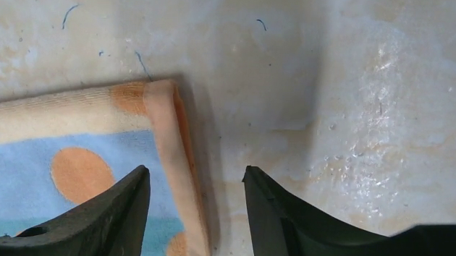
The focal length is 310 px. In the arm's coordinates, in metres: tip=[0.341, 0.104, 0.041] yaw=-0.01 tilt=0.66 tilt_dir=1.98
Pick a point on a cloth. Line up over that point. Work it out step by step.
Cloth: at (5, 162)
Spot straight below the gripper: (214, 152)
Offset right in the picture ≈ -0.150 m
Offset up in the picture ≈ -0.021 m
Picture right, in the arm's axes = (cos(yaw), sin(yaw)) = (cos(-0.01), sin(-0.01)) = (1.000, -0.010)
Picture up, in the arm's axes = (-sin(yaw), cos(yaw)) = (0.010, 1.000)
Move = offset right * picture right + offset up * picture up = -0.150 * (1.000, -0.010) + (-0.021) * (0.010, 1.000) = (-0.150, -0.019) m
New position = tip + move = (0.341, 0.104) + (-0.150, -0.019) = (0.191, 0.085) m
Length of the move = sqrt((-0.150)^2 + (-0.019)^2) = 0.151 m
Lined up already (within 0.02 m)? 0.151 >= 0.02, so no
